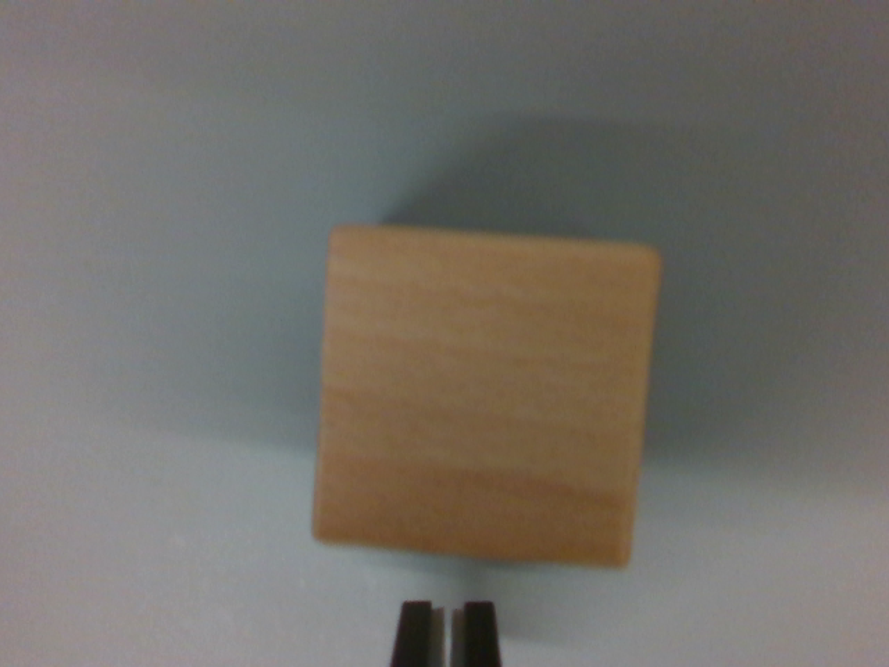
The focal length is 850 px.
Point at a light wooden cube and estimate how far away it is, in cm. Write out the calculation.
Location: (486, 396)
Endpoints: (321, 382), (647, 408)
Span in pixels = √((647 − 321)² + (408 − 382)²) = 327 px
Actual span ≈ 4.4 cm
Depth = focal length × actual span / span in pixels = 850 × 4.4 / 327 = 11.4 cm
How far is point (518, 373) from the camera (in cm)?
11.3
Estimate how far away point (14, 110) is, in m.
0.152
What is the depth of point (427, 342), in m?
0.113
